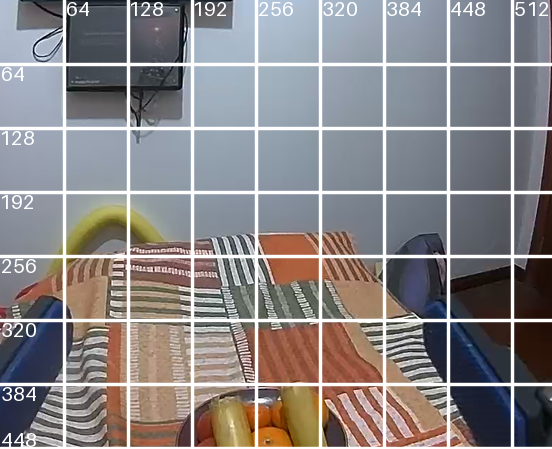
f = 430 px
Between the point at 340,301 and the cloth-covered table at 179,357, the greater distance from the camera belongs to the point at 340,301.
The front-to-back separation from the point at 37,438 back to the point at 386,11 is 114 centimetres.
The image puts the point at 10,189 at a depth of 130 centimetres.
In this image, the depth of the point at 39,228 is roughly 137 centimetres.
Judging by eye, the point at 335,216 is 174 centimetres from the camera.
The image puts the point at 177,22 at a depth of 125 centimetres.
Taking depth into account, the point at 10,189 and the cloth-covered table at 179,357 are 109 centimetres apart.
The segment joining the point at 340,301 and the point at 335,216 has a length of 97 centimetres.
